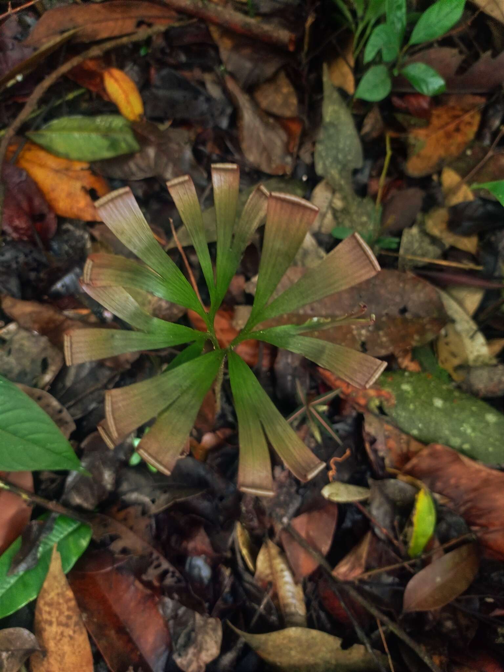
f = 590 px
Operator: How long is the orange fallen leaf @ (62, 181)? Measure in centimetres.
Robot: 9.7 centimetres
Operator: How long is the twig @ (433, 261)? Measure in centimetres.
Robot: 9.4 centimetres
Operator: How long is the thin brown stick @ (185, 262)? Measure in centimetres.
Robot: 8.1 centimetres
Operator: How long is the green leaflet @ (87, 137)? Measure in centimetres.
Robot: 9.4 centimetres
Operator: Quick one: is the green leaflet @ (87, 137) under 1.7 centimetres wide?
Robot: Nope
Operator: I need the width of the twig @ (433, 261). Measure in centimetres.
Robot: 0.3 centimetres
